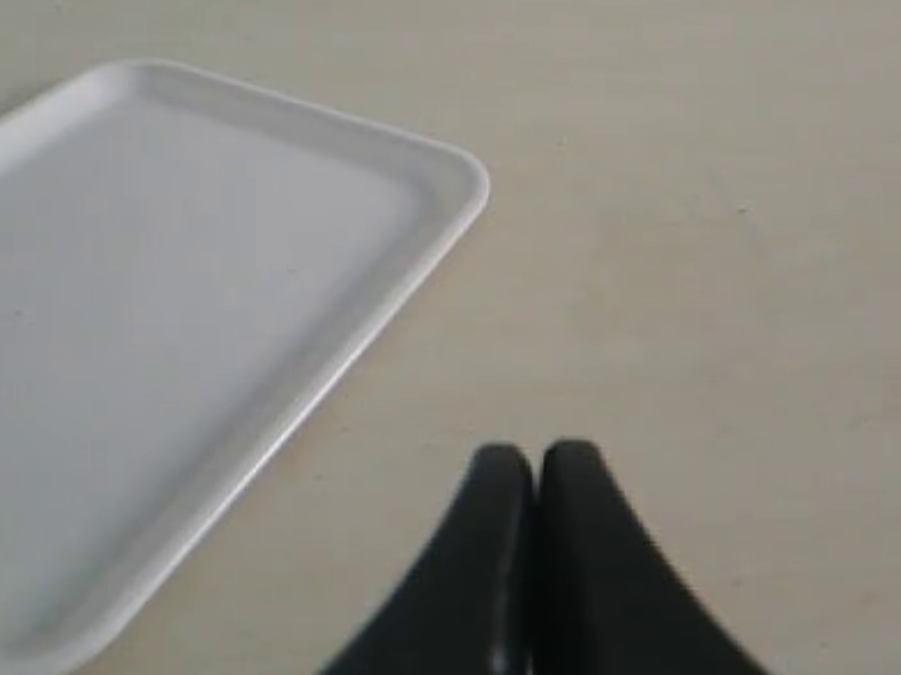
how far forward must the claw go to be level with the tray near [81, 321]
239mm.
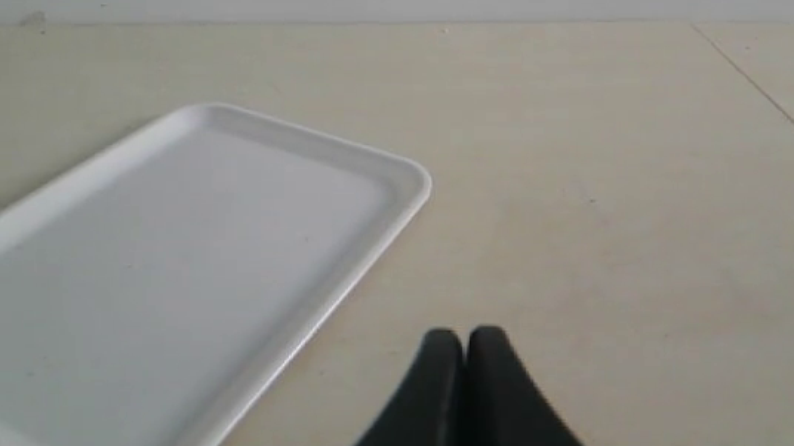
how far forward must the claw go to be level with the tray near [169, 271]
236mm.
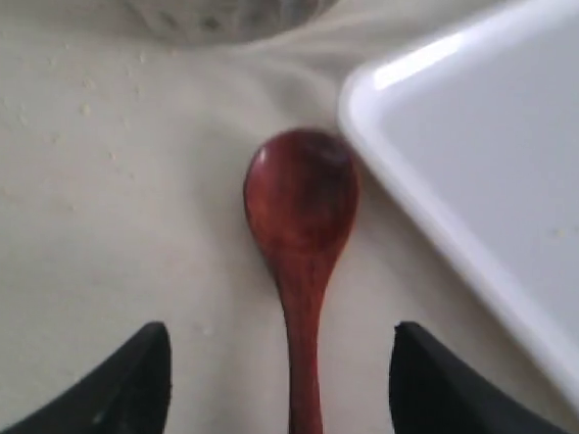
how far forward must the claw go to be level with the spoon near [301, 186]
69mm.
